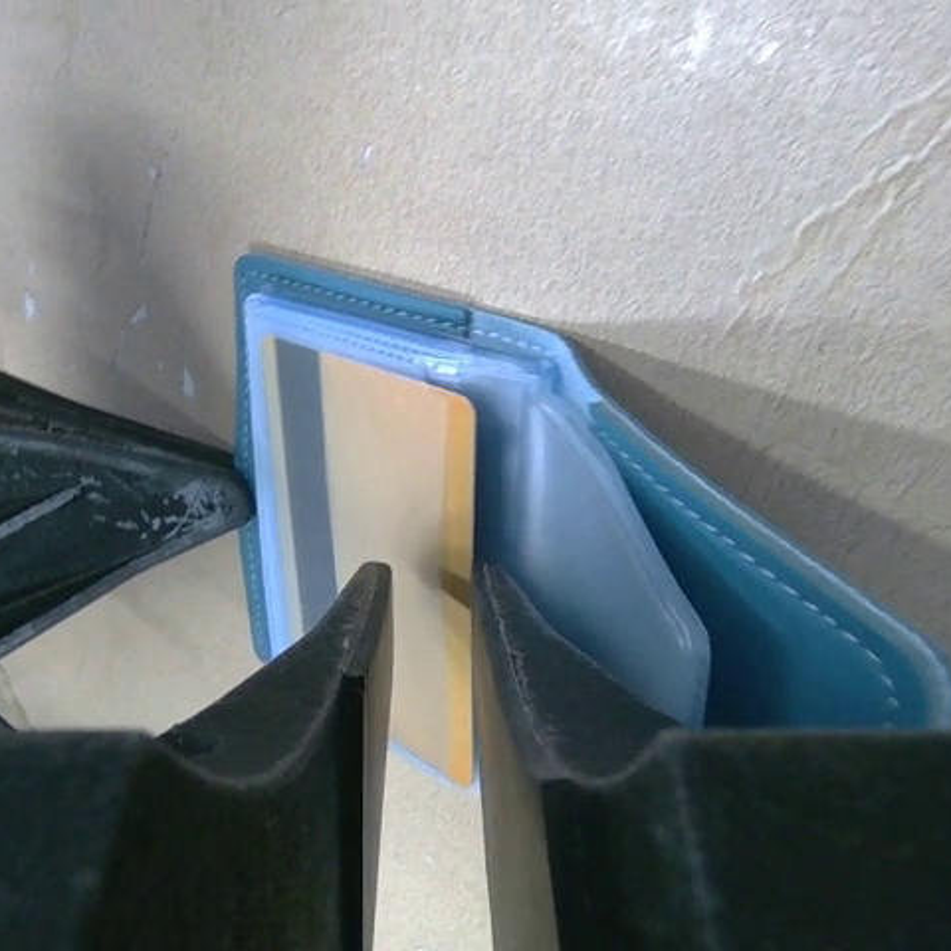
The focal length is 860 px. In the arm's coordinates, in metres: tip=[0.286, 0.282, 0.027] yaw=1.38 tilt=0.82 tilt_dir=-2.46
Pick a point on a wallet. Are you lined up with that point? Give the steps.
Wallet: at (771, 595)
Spot straight below the gripper: (443, 569)
Offset right in the image ≈ 0.055 m
Offset up in the image ≈ 0.014 m (measured parallel to the ground, though from here the point appears below the landing spot)
Image right, in the arm's axes = (cos(yaw), sin(yaw)) = (cos(1.38), sin(1.38)) = (0.190, 0.982)
Image up, in the arm's axes = (-sin(yaw), cos(yaw)) = (-0.982, 0.190)
Move = offset right · image right + offset up · image up = 0.055 · (0.190, 0.982) + 0.014 · (-0.982, 0.190) = (-0.003, 0.057) m
New position = tip + move = (0.286, 0.282) + (-0.003, 0.057) = (0.283, 0.339) m
Length of the move = √((-0.003)² + 0.057²) = 0.057 m
Lined up (within 0.02 m)? 0.057 ≥ 0.02, so no
